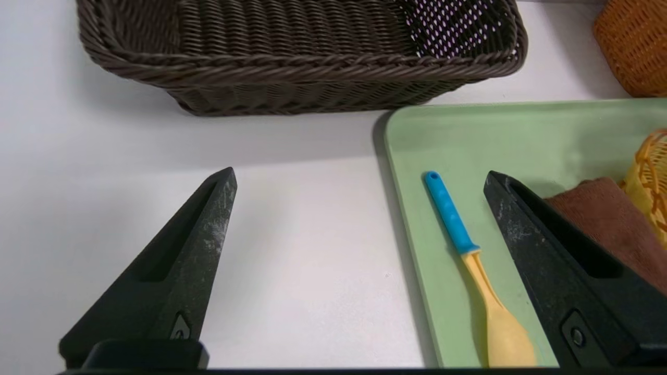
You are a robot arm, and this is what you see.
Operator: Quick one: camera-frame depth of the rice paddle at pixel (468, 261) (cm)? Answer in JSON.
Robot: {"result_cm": 26.9}
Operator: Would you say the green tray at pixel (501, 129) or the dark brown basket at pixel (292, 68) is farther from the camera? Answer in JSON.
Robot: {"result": "green tray"}
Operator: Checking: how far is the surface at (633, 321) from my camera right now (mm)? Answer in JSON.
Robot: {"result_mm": 64}
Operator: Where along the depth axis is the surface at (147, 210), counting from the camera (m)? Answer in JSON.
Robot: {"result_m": 0.254}
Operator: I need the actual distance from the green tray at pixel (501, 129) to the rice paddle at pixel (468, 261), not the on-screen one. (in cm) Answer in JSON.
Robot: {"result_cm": 15.2}
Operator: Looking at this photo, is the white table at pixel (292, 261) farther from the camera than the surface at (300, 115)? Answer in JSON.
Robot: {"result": false}
